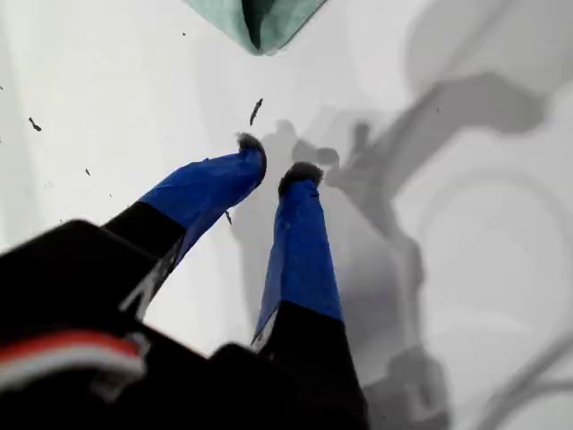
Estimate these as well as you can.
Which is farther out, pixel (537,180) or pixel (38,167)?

Pixel (38,167)

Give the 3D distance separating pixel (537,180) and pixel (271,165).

Approx. 0.109 m

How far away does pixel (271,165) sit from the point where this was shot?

Approx. 0.207 m

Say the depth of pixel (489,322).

Approx. 0.177 m

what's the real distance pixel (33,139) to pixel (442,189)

Approx. 0.244 m

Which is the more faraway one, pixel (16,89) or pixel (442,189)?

Pixel (16,89)

